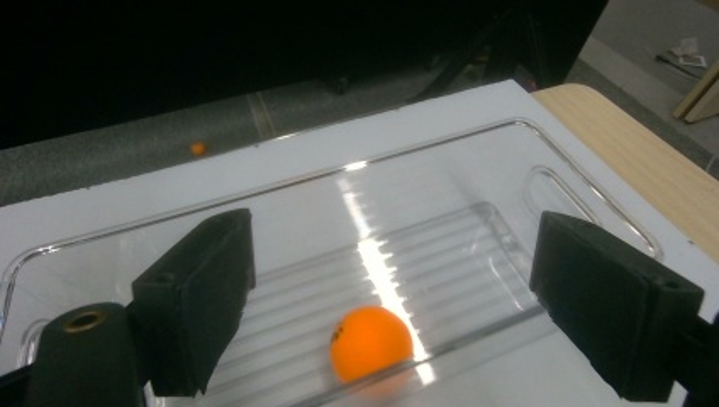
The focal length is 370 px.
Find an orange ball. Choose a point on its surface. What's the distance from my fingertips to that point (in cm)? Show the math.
Where the fingertips would meet: pixel (388, 224), depth ≈ 11.2 cm
Orange ball: pixel (370, 345), depth ≈ 16.2 cm
Forward = object depth - fingertip depth = 16.2 - 11.2 = 5.0 cm
Right of the fingertips ≈ -0.4 cm
Down from the fingertips ≈ 5.6 cm
Distance = sqrt(forward^2 + right^2 + down^2) = sqrt(5.0^2 + (-0.4)^2 + 5.6^2) = 7.5 cm
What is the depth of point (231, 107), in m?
1.294
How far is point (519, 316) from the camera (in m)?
0.135
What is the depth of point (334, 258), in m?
0.231
